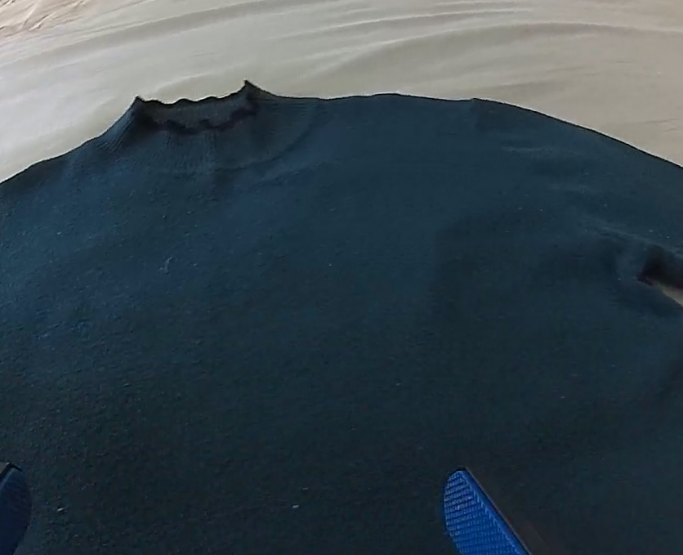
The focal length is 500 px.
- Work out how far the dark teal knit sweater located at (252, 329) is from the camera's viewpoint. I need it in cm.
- ~21.8 centimeters
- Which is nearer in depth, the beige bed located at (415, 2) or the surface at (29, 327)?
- the surface at (29, 327)
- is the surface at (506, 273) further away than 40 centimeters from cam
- no
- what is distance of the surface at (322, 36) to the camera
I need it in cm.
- ~43.5 centimeters
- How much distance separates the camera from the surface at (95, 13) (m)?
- ~0.637 meters
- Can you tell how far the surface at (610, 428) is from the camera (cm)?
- ~17.5 centimeters
